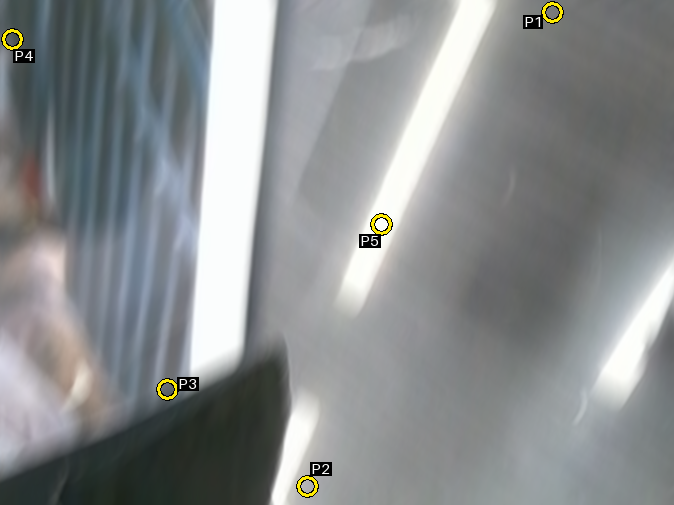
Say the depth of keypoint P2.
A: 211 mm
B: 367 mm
A

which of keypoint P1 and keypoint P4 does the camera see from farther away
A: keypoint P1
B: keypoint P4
B

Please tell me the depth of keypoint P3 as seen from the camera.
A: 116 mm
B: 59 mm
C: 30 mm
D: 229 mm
D

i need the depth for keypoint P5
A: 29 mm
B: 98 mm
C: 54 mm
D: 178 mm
D

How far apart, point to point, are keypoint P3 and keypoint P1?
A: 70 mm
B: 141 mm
B

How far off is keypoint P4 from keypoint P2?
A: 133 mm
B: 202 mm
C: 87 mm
A

